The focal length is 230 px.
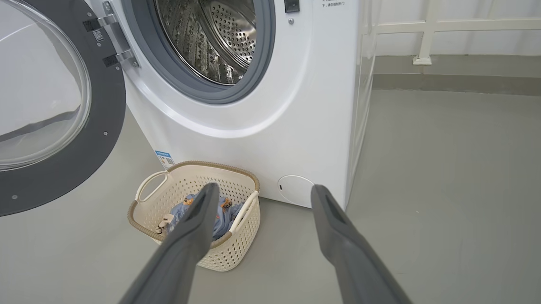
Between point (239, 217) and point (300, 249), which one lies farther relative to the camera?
point (300, 249)

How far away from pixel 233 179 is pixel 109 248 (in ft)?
1.247

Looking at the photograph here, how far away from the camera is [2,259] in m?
0.614

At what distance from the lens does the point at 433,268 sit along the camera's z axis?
457 mm

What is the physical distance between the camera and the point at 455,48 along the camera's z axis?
106.3 centimetres

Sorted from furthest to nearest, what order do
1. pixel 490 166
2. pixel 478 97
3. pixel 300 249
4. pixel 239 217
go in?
pixel 478 97, pixel 490 166, pixel 300 249, pixel 239 217

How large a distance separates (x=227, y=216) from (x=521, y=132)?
35.25 inches

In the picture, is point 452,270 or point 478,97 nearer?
point 452,270

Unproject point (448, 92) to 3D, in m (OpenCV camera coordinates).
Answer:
(0.712, -0.239, 0.971)

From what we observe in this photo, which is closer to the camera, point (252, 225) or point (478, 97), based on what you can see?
point (252, 225)

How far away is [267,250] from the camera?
0.535m

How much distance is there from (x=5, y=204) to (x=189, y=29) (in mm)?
519

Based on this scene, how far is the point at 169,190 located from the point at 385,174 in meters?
0.585

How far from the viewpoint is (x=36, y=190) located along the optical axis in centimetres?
42.5

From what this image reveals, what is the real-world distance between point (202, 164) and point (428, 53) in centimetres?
104.7

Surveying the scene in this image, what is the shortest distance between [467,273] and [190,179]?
63.5 centimetres

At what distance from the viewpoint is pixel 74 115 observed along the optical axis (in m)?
0.445

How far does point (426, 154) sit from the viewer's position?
2.312 ft

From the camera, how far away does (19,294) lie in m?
0.521

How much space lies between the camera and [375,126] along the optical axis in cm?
85.6

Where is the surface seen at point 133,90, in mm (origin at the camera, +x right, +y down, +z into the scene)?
(-345, -155, 575)

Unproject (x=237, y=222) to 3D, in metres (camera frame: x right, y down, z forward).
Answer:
(-0.058, 0.126, 0.425)

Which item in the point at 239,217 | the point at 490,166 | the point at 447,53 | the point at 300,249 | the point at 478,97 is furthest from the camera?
the point at 447,53
